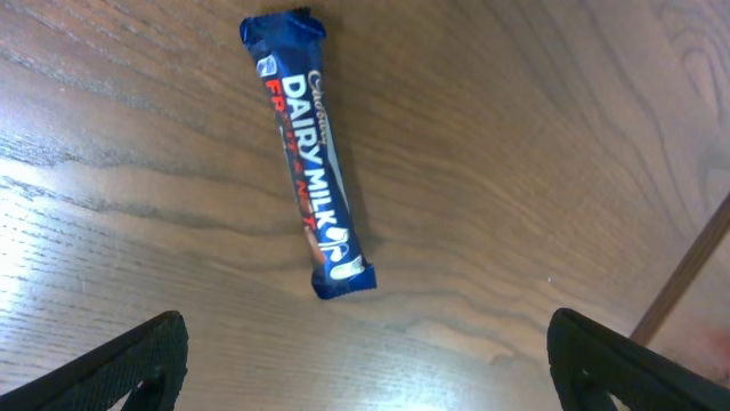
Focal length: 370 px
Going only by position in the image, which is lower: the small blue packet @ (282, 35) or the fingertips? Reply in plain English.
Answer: In the image, the fingertips appear lower than the small blue packet @ (282, 35).
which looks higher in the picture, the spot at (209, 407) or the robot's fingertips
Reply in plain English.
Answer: In the picture, the robot's fingertips appear higher than the spot at (209, 407).
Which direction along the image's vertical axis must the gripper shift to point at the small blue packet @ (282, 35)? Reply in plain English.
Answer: Up, toward the small blue packet @ (282, 35).
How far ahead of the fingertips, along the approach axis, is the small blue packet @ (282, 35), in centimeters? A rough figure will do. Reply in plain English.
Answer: The small blue packet @ (282, 35) is 10 cm ahead.
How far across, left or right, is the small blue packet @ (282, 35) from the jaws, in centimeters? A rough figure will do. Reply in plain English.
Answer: Estimate: 3 cm left.
